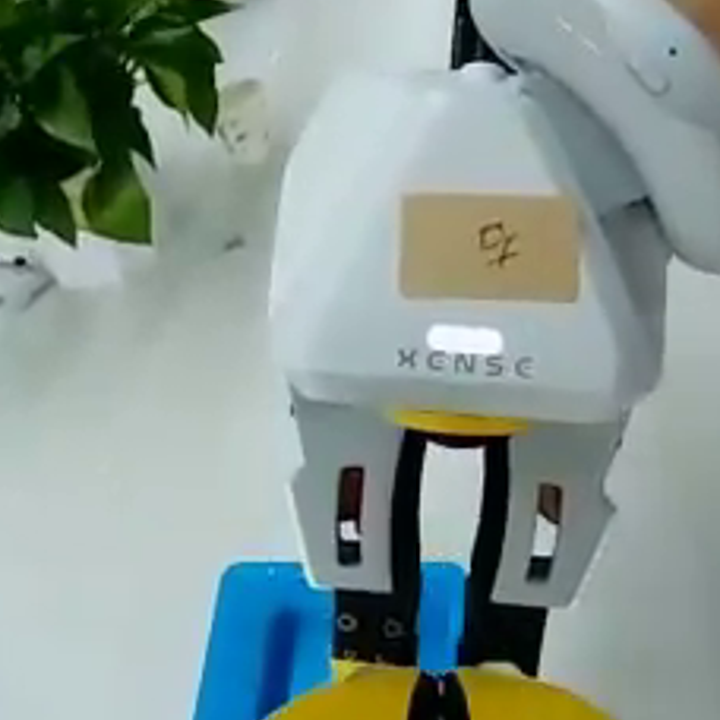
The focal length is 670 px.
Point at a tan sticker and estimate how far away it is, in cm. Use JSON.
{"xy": [465, 241], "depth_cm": 9.4}
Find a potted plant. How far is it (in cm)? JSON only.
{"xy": [36, 146], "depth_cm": 41.9}
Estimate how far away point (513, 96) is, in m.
0.098
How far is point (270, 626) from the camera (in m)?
0.329
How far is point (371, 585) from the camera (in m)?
0.167
